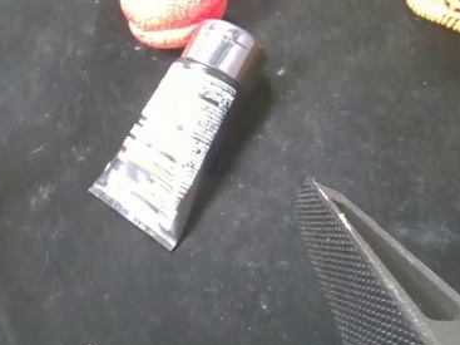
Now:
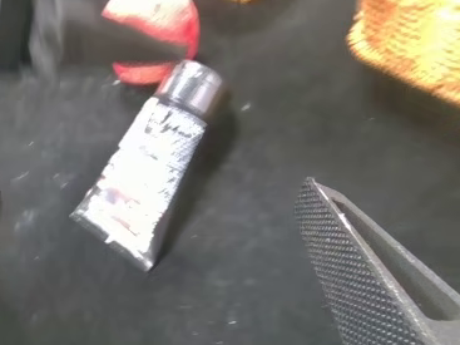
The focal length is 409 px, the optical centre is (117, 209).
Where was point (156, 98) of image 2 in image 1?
[180, 64]
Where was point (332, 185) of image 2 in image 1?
[380, 156]
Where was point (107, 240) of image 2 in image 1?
[127, 216]
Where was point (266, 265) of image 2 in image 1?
[302, 245]
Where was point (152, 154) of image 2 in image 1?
[176, 125]
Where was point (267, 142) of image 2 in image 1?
[305, 109]
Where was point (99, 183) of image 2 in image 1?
[119, 156]
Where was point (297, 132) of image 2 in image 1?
[339, 98]
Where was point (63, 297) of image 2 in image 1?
[80, 277]
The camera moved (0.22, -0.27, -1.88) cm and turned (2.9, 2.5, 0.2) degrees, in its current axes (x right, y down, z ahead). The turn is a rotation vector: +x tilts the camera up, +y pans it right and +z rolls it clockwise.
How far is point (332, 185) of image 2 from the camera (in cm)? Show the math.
In image 1: (380, 156)
Lens distortion: small
With the camera's turn undone = (380, 156) rotated by (-2.9, -2.5, -0.2) degrees = (354, 177)
Shift in x = 354 - 332 = 22 px
Pixels from centre = 354 - 117 = 237 px
Depth = (focal length * move right - pixels from centre * move ahead) / shift = (409 * 0.22 - 237 * (-1.88)) / 22 = (89.98 - (-445.56)) / 22 = 535.54 / 22 = 24.3 cm
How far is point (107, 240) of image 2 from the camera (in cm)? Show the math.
In image 1: (127, 216)
Lens distortion: small
With the camera's turn undone = (127, 216) rotated by (-2.9, -2.5, -0.2) degrees = (109, 237)
Shift in y = 237 - 240 = -3 px, too small to triangulate
Estimated depth ~ 28.4 cm
